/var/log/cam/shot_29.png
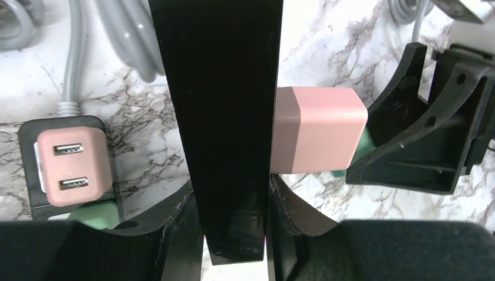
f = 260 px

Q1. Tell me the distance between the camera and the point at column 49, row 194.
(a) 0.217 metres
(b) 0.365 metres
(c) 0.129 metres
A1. c

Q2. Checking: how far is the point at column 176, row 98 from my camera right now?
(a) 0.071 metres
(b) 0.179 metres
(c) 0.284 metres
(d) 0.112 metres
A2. a

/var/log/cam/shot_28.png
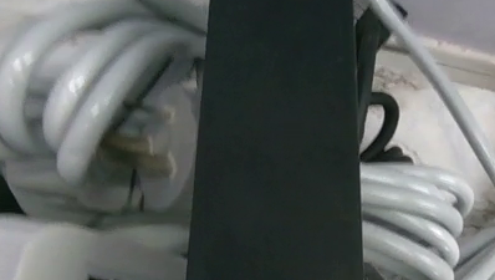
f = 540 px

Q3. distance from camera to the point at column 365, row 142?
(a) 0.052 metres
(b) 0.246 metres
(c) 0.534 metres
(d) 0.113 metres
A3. b

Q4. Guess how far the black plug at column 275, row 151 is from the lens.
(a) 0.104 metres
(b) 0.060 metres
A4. a

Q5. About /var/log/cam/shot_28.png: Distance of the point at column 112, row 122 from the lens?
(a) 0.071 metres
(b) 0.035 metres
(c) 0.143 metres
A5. c

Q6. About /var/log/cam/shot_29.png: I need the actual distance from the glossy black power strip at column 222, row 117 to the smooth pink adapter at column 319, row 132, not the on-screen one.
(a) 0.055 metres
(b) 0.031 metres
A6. a

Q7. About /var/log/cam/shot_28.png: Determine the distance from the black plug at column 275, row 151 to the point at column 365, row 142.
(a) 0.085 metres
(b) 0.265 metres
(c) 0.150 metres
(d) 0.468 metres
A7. c

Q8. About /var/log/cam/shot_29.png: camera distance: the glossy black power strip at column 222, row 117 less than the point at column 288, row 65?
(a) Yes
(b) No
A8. a

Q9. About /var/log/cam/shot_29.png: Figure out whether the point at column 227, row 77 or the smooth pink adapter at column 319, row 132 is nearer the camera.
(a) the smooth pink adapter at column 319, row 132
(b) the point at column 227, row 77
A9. b

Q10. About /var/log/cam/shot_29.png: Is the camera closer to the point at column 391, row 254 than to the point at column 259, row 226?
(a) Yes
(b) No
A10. a

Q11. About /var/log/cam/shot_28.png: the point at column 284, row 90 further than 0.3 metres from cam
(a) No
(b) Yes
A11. a

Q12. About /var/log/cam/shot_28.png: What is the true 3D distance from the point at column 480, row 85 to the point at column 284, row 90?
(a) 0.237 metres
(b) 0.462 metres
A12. a

